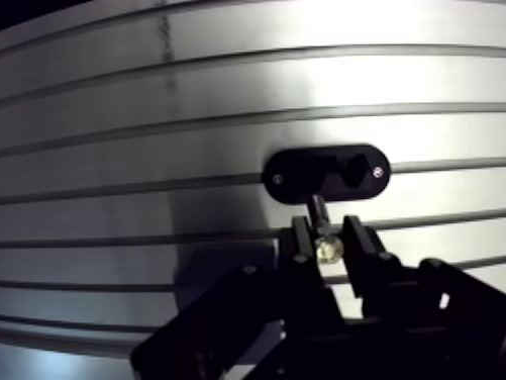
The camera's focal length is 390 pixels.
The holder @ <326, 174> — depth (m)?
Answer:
The holder @ <326, 174> sits about 0.302m away.
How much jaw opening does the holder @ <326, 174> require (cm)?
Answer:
I'd say 4.5cm.
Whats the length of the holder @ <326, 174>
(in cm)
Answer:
close to 10.7cm
